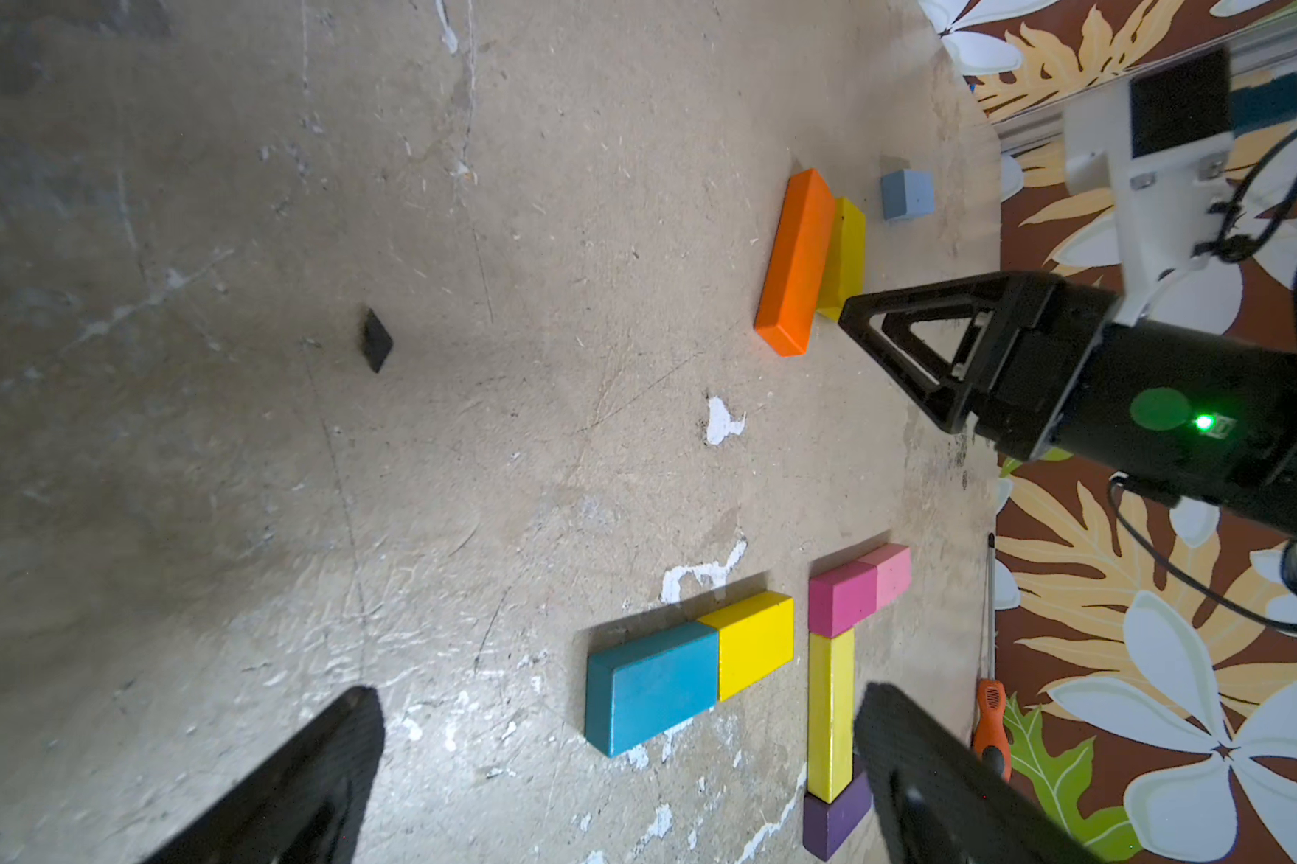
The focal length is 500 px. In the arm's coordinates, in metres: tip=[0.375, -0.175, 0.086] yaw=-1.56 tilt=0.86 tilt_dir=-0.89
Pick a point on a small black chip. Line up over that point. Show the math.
Small black chip: at (377, 340)
Spot straight below the gripper: (464, 619)
Gap right in the image ≈ -0.026 m
Gap up in the image ≈ 0.075 m
Image right, in the arm's axes = (cos(yaw), sin(yaw)) = (cos(-1.56), sin(-1.56)) = (0.011, -1.000)
Image up, in the arm's axes = (-sin(yaw), cos(yaw)) = (1.000, 0.011)
Move = gap right × image right + gap up × image up = -0.026 × (0.011, -1.000) + 0.075 × (1.000, 0.011) = (0.075, 0.027) m
Goal = tip + move = (0.375, -0.175) + (0.075, 0.027) = (0.450, -0.148) m
Distance to move = √(0.075² + 0.027²) = 0.080 m
Lined up before moving (within 0.02 m)? 0.080 ≥ 0.02, so no
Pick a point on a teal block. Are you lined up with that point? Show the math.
Teal block: at (653, 685)
Spot straight below the gripper: (464, 619)
Gap right in the image ≈ 0.067 m
Gap up in the image ≈ -0.034 m
Image right, in the arm's axes = (cos(yaw), sin(yaw)) = (cos(-1.56), sin(-1.56)) = (0.011, -1.000)
Image up, in the arm's axes = (-sin(yaw), cos(yaw)) = (1.000, 0.011)
Move = gap right × image right + gap up × image up = 0.067 × (0.011, -1.000) + (-0.034) × (1.000, 0.011) = (-0.033, -0.067) m
Goal = tip + move = (0.375, -0.175) + (-0.033, -0.067) = (0.342, -0.242) m
Distance to move = √((-0.033)² + (-0.067)²) = 0.075 m
Lined up (within 0.02 m)? 0.075 ≥ 0.02, so no
